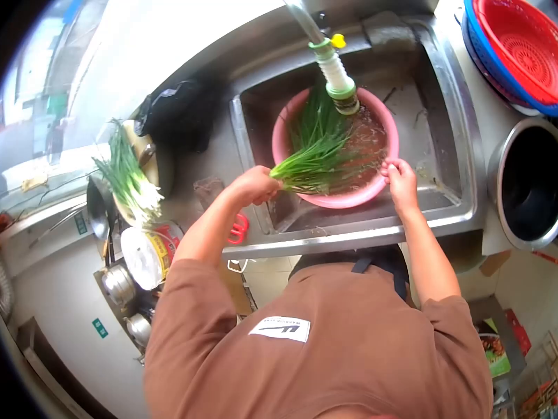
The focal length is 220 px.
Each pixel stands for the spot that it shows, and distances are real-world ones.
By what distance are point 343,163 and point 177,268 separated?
1.590 feet

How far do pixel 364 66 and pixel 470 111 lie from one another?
37.2 cm

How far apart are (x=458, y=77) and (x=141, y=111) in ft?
2.64

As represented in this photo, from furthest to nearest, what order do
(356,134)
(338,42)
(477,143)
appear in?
1. (356,134)
2. (477,143)
3. (338,42)

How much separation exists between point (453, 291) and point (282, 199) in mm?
538

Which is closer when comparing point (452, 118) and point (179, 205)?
point (452, 118)

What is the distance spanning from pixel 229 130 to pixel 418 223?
51.6cm

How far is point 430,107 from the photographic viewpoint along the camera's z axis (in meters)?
0.45

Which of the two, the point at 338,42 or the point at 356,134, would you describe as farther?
the point at 356,134

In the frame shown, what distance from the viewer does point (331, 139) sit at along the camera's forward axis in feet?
1.84

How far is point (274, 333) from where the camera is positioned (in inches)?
9.06

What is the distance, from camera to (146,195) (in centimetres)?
51.8

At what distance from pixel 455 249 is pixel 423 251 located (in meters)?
0.37

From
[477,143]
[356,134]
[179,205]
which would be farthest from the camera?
[179,205]

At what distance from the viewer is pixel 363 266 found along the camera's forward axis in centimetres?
49.3

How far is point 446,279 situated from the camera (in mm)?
292

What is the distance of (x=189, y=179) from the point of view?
672 millimetres

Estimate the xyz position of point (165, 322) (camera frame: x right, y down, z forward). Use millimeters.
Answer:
(-147, 138, 217)

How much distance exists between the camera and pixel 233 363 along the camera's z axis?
0.18 meters

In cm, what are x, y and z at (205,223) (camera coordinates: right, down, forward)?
(-13.4, 2.4, 37.3)

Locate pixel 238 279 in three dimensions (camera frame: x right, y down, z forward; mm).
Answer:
(-349, 583, 1740)

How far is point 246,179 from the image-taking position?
1.360 ft

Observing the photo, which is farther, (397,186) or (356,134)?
(356,134)
